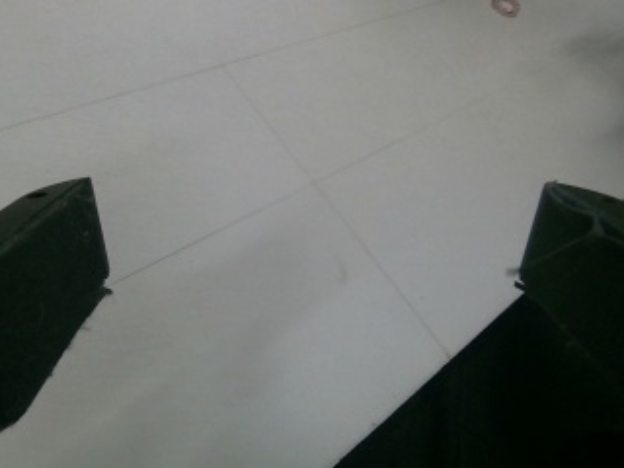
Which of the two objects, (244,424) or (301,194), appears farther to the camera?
(301,194)

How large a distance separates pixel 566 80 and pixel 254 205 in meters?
0.287

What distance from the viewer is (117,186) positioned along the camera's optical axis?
7.40 inches

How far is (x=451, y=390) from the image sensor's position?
19.2 cm

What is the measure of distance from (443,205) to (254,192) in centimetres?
10.8

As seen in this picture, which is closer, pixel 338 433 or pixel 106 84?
pixel 338 433

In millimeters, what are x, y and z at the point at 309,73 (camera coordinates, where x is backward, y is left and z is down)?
(-261, 2, -99)

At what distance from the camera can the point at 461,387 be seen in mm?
194

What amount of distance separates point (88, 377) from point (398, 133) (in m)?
0.207

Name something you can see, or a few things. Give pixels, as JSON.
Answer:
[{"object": "bead ring", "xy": [504, 6]}]

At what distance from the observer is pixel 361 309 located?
19.7 cm

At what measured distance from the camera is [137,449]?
14.4 centimetres

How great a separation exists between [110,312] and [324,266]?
0.313 feet

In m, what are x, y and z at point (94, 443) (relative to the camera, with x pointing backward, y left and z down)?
(-0.141, 0.075, 0.072)

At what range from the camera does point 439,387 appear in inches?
7.51

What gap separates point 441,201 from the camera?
0.244 m

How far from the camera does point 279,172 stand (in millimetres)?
219

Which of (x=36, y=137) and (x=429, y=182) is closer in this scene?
(x=36, y=137)
